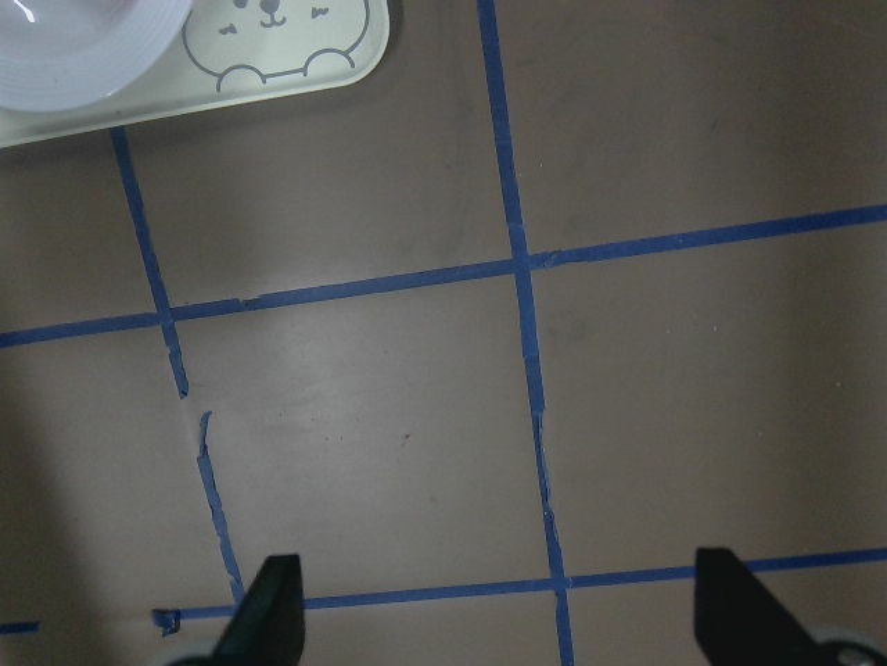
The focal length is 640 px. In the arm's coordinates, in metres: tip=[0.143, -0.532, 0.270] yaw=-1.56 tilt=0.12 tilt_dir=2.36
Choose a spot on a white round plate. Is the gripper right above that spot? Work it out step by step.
White round plate: at (69, 52)
Where the gripper would land: (500, 339)
Offset right in the image: about -0.261 m
Offset up in the image: about 0.186 m
Image right, in the arm's axes = (cos(yaw), sin(yaw)) = (cos(-1.56), sin(-1.56)) = (0.011, -1.000)
Image up, in the arm's axes = (-sin(yaw), cos(yaw)) = (1.000, 0.011)
Move = offset right * image right + offset up * image up = -0.261 * (0.011, -1.000) + 0.186 * (1.000, 0.011) = (0.183, 0.263) m
New position = tip + move = (0.143, -0.532) + (0.183, 0.263) = (0.326, -0.269) m
Distance to move = sqrt(0.183^2 + 0.263^2) = 0.320 m
Lined up (within 0.02 m)? 0.320 >= 0.02, so no
